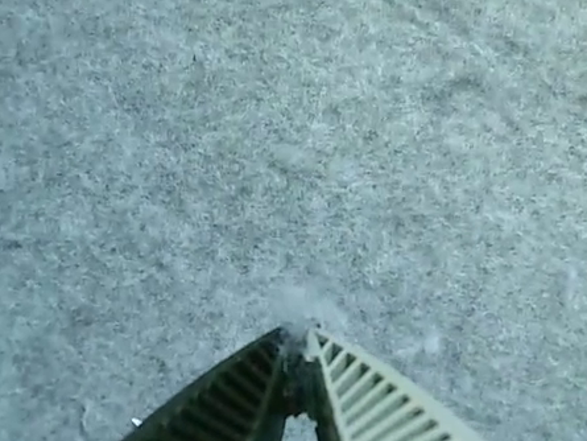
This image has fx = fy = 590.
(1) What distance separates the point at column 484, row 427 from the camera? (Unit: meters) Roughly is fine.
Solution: 0.16 meters
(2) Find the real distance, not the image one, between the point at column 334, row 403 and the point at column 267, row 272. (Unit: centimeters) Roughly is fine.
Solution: 8 centimeters
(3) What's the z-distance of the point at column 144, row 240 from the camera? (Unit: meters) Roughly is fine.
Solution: 0.18 meters
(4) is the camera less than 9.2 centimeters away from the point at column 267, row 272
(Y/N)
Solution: N
